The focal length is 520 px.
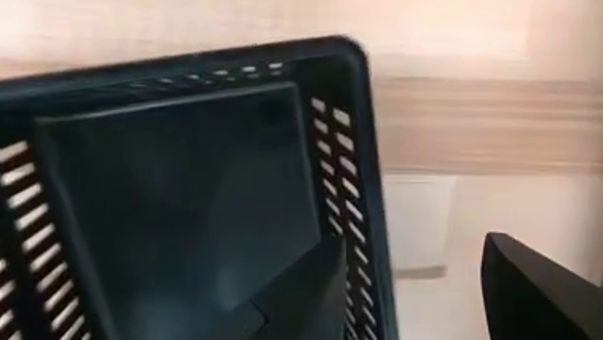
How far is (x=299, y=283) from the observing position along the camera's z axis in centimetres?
8.0

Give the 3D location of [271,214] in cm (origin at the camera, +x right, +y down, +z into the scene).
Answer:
(-1.0, 1.6, 19.4)

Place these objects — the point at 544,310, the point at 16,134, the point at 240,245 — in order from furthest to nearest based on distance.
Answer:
1. the point at 240,245
2. the point at 16,134
3. the point at 544,310

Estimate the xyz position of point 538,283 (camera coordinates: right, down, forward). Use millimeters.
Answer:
(37, 18, 76)

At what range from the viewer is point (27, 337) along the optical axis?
15.7 cm

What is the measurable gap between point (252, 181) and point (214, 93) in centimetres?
3.4

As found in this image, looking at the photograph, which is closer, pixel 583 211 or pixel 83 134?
pixel 83 134

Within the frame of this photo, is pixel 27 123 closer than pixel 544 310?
No

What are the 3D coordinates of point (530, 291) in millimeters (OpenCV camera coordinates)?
(35, 19, 76)

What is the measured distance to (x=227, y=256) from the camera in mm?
198

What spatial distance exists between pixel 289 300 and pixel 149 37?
0.132 meters

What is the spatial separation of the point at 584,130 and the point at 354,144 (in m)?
0.129

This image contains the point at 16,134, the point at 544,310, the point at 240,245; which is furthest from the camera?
the point at 240,245

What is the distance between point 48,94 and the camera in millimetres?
122

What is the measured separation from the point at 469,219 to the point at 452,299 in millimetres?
39

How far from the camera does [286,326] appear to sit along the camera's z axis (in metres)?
0.067

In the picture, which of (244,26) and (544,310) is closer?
(544,310)

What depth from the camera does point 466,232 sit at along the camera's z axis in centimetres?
21.4

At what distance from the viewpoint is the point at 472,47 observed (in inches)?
7.44

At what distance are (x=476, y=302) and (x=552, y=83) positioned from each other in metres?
0.102

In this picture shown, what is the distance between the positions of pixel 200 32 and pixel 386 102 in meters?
0.071

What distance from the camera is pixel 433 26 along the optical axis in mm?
185

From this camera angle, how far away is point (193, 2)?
0.580 feet
